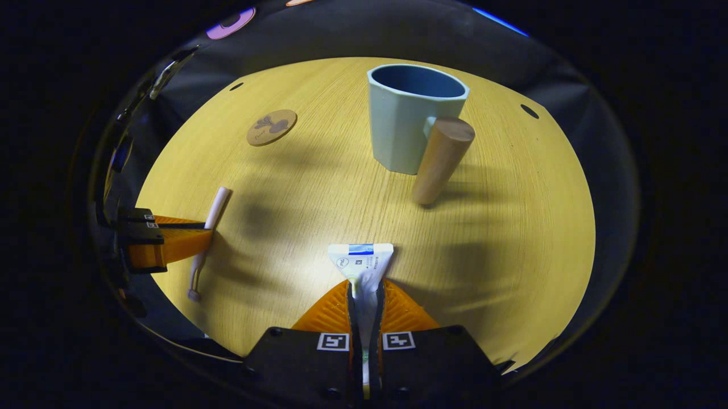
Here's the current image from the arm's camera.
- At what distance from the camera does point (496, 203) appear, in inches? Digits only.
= 6.3
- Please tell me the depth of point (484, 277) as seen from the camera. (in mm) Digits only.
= 133
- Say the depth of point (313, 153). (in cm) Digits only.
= 19.6
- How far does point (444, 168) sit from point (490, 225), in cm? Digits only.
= 10.8
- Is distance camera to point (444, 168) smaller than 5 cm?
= No.
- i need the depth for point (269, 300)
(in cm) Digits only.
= 13.9
